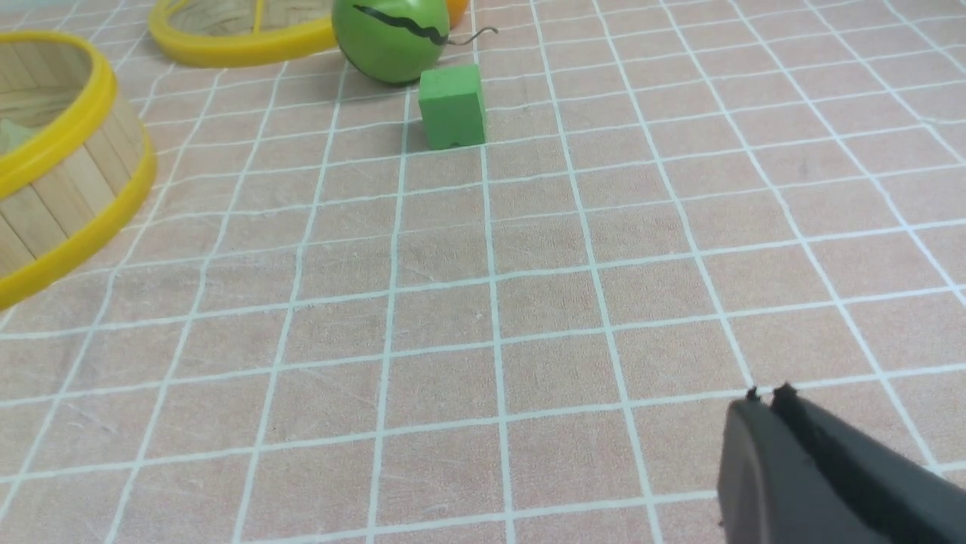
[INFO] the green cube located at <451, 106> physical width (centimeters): 3.6
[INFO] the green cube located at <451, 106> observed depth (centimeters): 39.9
